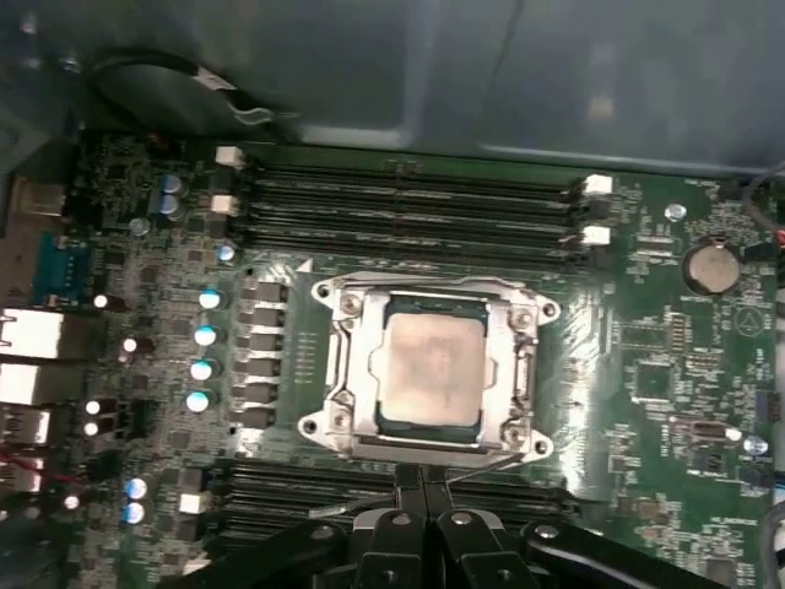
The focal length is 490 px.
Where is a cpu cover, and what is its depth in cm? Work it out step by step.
Position in the image: (351, 368)
Edges: (329, 363), (533, 376)
Size in pixels = √((533 - 329)² + (376 - 363)²) = 204 px
Real size ≈ 8.2 cm
Distance = focal length · real size / size in pixels = 490 · 8.2 / 204 = 19.7 cm
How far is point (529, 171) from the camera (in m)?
0.206
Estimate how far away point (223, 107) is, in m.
0.187
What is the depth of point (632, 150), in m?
0.194
